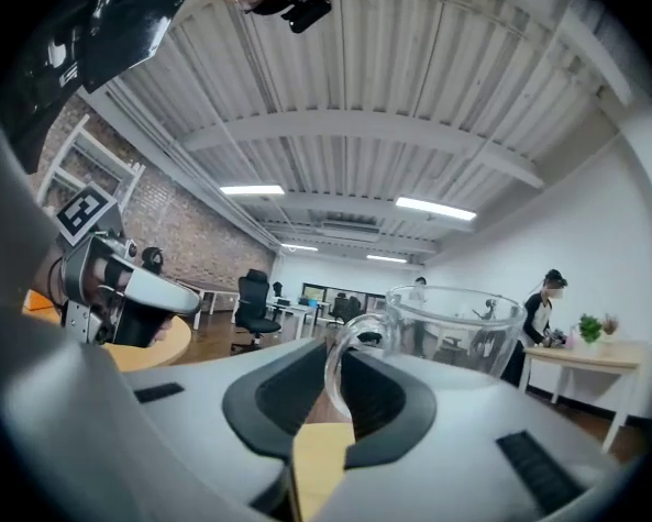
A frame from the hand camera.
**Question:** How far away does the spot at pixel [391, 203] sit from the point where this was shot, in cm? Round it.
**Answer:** Around 286 centimeters

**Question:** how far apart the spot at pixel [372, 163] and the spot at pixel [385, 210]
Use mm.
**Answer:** Around 998 millimeters

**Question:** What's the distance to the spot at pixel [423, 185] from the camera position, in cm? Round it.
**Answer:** Around 226 centimeters

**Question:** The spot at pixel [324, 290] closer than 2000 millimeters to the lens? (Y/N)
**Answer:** N

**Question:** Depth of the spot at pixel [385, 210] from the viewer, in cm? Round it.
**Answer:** Around 286 centimeters

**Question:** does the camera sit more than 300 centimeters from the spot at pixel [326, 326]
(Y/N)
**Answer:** Y

